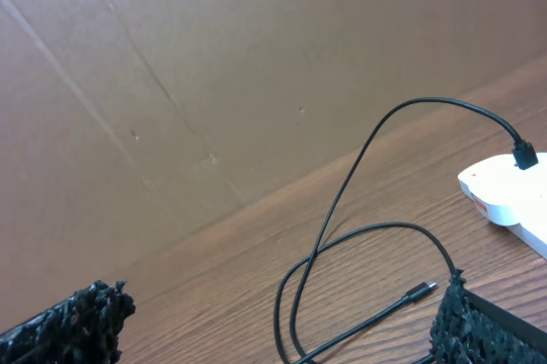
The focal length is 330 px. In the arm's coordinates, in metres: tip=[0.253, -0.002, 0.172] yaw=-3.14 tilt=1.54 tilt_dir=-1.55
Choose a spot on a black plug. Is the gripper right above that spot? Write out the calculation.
Black plug: pixel (525, 155)
Going straight down, the gripper lands: below the image
Offset right in the image: about 0.160 m
Offset up in the image: about 0.182 m
Image right, in the arm's axes = (cos(yaw), sin(yaw)) = (cos(-3.14), sin(-3.14)) = (-1.000, -0.002)
Image up, in the arm's axes = (-sin(yaw), cos(yaw)) = (0.002, -1.000)
Move = offset right * image right + offset up * image up = 0.160 * (-1.000, -0.002) + 0.182 * (0.002, -1.000) = (-0.160, -0.182) m
Target = tip + move = (0.253, -0.002) + (-0.160, -0.182) = (0.093, -0.184) m
Distance to move = sqrt((-0.160)^2 + (-0.182)^2) = 0.242 m
Lined up (within 0.02 m)? 0.242 >= 0.02, so no
